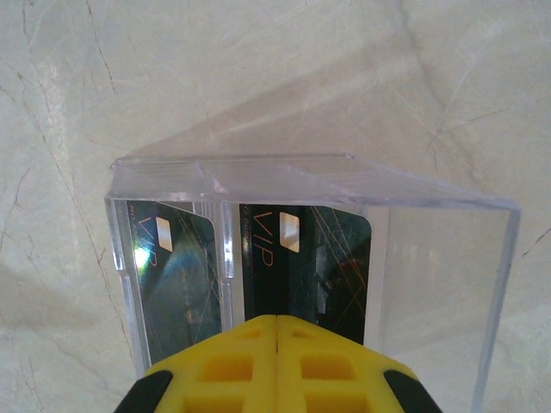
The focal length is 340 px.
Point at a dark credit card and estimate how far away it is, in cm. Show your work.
Position in the image: (305, 253)
Edge pixels: (243, 268), (367, 277)
Span in pixels = sqrt((367 - 243)^2 + (277 - 268)^2) = 124 px
Real span ≈ 3.9 cm
Depth = focal length * real span / span in pixels = 340 * 3.9 / 124 = 10.7 cm
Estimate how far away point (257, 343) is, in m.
0.074
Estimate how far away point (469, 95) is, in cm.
12.7
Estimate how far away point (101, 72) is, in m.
0.123
